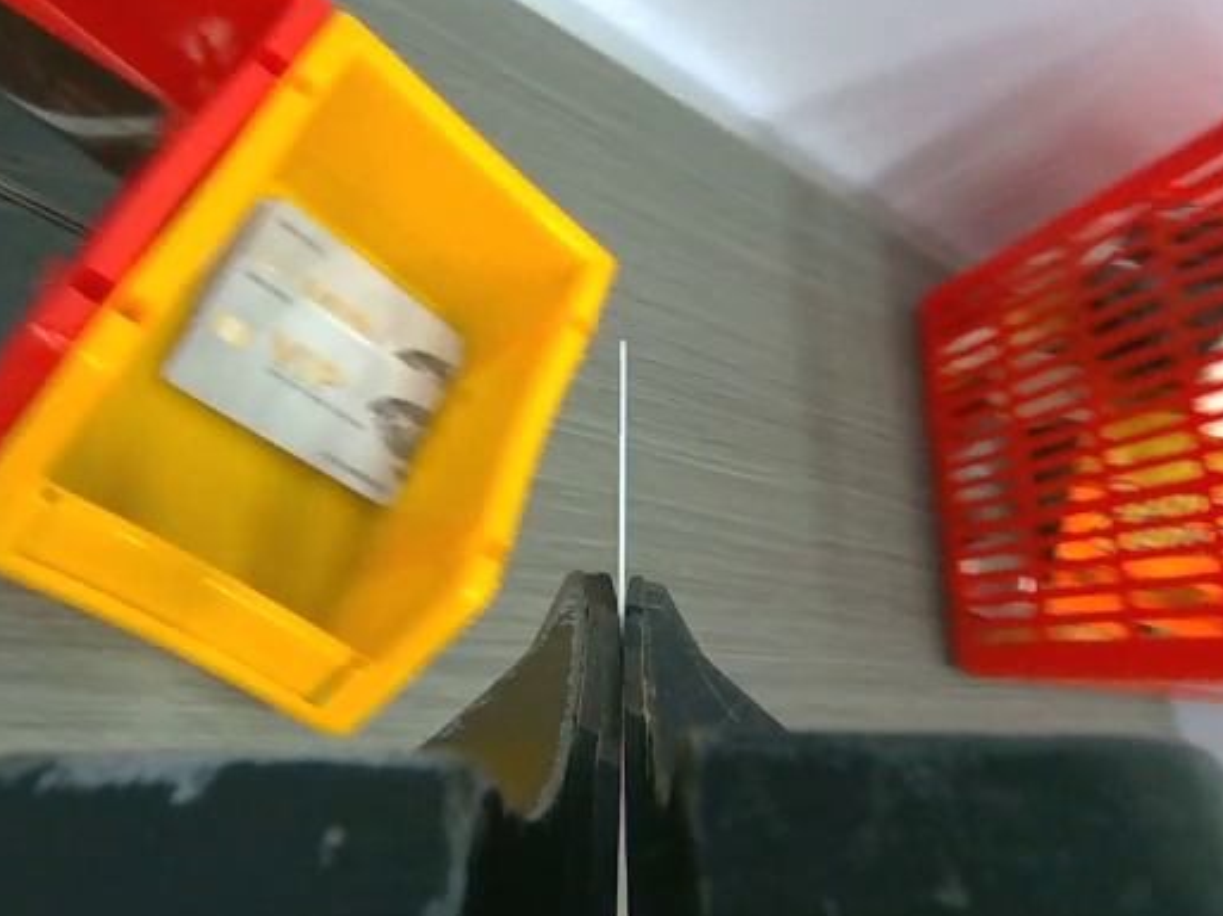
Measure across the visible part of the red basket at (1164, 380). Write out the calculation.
Real size: about 27.7 cm
Edges: (1159, 163), (1159, 685)
Apparent size = 685 - 163 = 522 px
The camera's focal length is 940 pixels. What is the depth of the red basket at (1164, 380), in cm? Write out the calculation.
Depth = focal length * real size / apparent size = 940 * 27.7 / 522 = 49.9 cm
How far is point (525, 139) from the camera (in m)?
0.43
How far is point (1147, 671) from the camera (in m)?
0.47
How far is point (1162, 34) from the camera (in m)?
0.51
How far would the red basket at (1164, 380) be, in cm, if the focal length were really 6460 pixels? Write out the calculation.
Depth = focal length * real size / apparent size = 6460 * 27.7 / 522 = 342.8 cm
